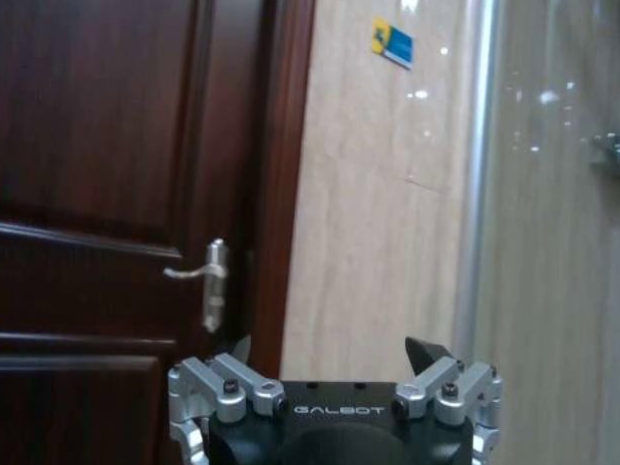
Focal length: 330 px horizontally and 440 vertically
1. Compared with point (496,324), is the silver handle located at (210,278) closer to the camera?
Yes
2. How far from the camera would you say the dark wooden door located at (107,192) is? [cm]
Somewhere near 59.6 cm.
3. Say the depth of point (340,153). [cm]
70.5 cm, roughly.
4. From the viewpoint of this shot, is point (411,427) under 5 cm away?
No
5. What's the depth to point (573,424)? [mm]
Maybe 1130 mm.
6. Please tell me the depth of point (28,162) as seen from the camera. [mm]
It's roughly 549 mm from the lens.
